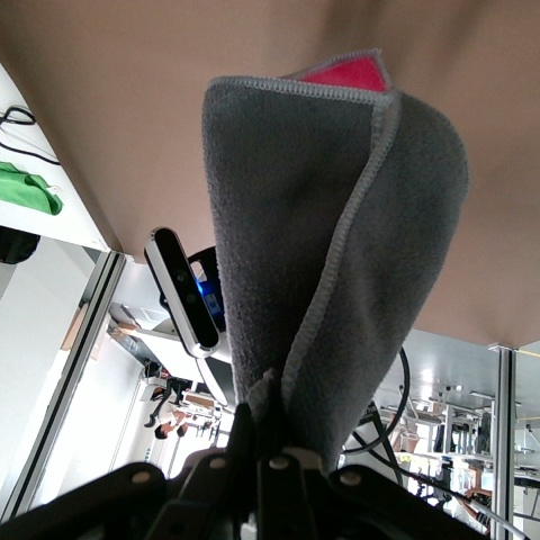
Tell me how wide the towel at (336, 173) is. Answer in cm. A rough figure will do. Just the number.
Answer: 10
